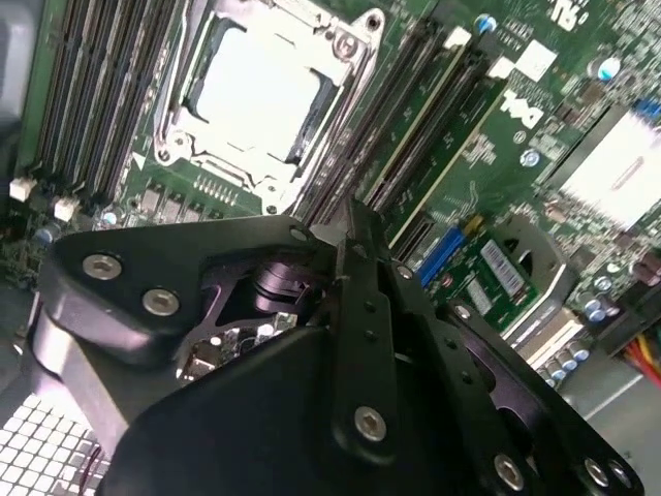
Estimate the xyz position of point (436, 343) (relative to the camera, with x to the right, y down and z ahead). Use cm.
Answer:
(2.5, 2.3, 9.4)

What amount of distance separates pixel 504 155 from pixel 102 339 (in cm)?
17.9

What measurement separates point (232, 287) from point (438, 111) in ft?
0.404

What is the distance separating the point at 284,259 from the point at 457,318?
53 millimetres

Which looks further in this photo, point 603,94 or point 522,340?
point 603,94

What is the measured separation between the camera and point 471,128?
15.6cm

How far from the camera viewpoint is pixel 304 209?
7.98 inches

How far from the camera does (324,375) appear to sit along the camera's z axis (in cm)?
7.6

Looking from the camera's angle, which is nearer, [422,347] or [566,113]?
[422,347]

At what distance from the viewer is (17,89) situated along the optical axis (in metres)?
0.176

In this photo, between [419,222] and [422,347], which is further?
[419,222]

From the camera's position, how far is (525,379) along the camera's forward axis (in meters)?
0.104

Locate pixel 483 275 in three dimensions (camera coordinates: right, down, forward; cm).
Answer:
(6.5, 1.3, 17.2)

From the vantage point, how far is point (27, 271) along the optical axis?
226mm

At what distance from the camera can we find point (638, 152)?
17.8 centimetres

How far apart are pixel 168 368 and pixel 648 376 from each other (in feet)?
0.752

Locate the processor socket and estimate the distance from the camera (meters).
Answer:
(259,93), 0.171 meters

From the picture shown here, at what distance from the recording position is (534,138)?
18.5cm
